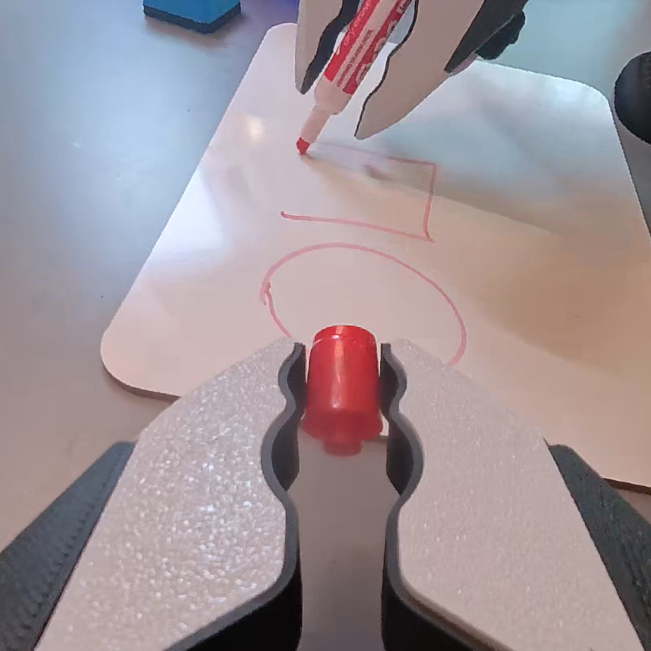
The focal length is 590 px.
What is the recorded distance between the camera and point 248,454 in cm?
9.1

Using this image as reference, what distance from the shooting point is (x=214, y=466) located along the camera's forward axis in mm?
89

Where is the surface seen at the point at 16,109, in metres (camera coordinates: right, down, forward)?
(-0.154, -0.104, 0.313)

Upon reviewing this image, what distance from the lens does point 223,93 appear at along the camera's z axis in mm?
351

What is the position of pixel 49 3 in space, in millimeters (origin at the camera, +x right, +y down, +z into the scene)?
(-172, -197, 400)

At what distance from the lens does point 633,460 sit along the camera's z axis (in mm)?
204

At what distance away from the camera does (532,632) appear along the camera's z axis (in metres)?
0.062

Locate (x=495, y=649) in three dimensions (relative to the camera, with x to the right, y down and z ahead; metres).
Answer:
(0.019, 0.036, 0.061)

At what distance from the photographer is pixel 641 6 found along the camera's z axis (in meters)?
0.563

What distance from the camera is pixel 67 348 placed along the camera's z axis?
8.33 inches

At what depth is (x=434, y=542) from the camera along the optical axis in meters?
0.075

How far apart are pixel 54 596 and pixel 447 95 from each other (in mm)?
376

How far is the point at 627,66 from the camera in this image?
0.425m
